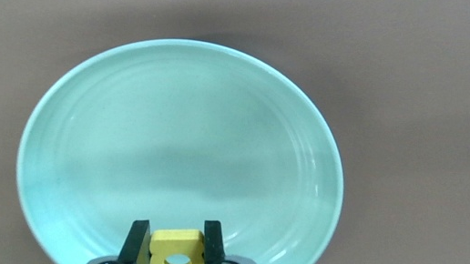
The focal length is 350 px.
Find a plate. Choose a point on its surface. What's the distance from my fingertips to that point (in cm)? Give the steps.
Where the fingertips would meet: pixel (175, 241), depth ≈ 16.4 cm
Plate: pixel (171, 133), depth ≈ 22.3 cm
Forward = object depth − fingertip depth = 22.3 − 16.4 = 5.9 cm
Right of the fingertips ≈ -0.6 cm
Down from the fingertips ≈ -4.6 cm
Straight-line distance = √(forward² + right² + down²) = √(5.9² + (-0.6)² + (-4.6)²) = 7.5 cm
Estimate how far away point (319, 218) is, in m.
0.22
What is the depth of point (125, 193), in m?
0.24
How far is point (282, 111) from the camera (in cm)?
20.6
